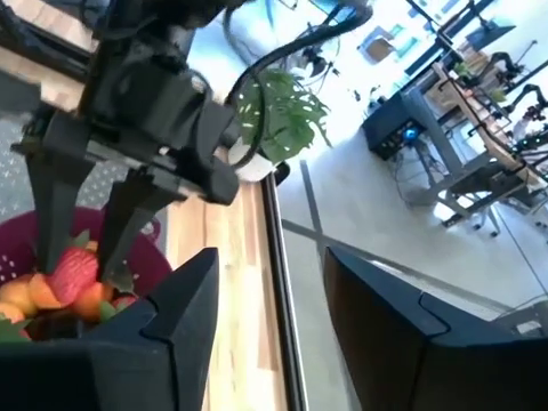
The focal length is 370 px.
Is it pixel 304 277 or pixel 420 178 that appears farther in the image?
pixel 420 178

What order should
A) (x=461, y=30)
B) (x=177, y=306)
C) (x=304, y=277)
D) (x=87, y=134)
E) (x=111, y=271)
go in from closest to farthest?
1. (x=177, y=306)
2. (x=87, y=134)
3. (x=111, y=271)
4. (x=304, y=277)
5. (x=461, y=30)

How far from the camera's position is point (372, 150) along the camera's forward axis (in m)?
3.861

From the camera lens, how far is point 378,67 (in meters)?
4.987

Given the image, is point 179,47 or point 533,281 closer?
point 179,47

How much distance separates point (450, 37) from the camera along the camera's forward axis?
14.005 ft

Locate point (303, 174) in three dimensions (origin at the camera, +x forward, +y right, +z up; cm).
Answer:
(279.1, 20.7, 23.4)

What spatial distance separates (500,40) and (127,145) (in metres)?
4.724

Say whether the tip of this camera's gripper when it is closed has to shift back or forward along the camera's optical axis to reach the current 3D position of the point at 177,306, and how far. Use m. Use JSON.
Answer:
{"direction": "back", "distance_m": 0.041}

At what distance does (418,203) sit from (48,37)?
3556mm

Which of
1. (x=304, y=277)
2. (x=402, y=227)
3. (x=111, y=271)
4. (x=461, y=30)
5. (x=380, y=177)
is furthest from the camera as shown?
(x=461, y=30)

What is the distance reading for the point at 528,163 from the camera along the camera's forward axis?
3481 millimetres

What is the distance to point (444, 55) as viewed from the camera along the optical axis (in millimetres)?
4196

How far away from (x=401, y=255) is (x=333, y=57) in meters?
2.155

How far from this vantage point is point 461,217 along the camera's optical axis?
12.904 feet

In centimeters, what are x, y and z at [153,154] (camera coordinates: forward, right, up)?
(22.5, -7.5, 3.1)

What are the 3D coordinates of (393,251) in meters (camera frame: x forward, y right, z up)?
(2.945, 0.910, -0.355)

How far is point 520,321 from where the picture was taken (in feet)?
9.219

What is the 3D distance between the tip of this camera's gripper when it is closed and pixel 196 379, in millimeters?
42

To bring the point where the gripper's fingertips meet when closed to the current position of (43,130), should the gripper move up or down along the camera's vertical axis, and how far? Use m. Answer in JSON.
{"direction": "up", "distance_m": 0.057}

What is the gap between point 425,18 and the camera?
437.9cm

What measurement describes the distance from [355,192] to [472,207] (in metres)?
1.424

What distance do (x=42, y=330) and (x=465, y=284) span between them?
3678 mm

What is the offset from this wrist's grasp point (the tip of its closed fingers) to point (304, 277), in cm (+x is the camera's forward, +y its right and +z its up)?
(201.4, 16.3, -39.0)

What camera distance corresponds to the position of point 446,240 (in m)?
3.702

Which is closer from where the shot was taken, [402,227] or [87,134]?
[87,134]

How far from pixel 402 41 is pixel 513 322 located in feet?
11.072
